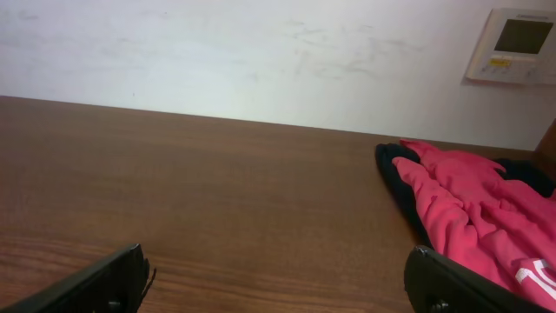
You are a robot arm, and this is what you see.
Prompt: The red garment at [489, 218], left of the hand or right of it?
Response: The side of the gripper that the red garment at [489, 218] is on is the right.

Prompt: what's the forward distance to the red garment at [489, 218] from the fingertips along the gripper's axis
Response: Depth-wise, along the approach, the red garment at [489, 218] lies in front of the fingers by 212 mm.

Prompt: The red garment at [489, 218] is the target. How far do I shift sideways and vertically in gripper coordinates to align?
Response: In gripper coordinates, pointing the fingers straight at the red garment at [489, 218] calls for a shift of 263 mm right and 143 mm down.

